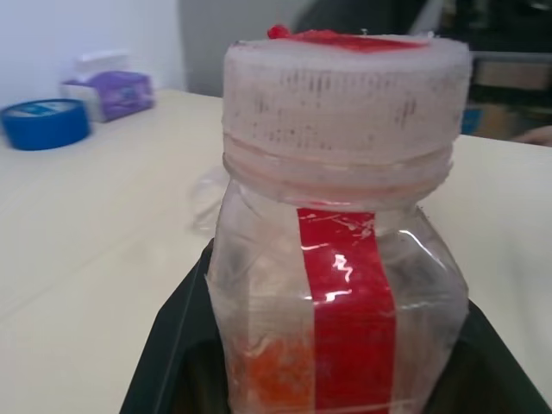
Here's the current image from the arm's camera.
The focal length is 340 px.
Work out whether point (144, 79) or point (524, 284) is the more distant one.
Point (144, 79)

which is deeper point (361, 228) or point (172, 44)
Point (172, 44)

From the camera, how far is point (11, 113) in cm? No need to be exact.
50 cm

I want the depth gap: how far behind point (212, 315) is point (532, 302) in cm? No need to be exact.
18 cm

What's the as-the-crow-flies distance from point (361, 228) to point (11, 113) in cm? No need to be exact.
61 cm

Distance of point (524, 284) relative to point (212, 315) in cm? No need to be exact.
28 cm

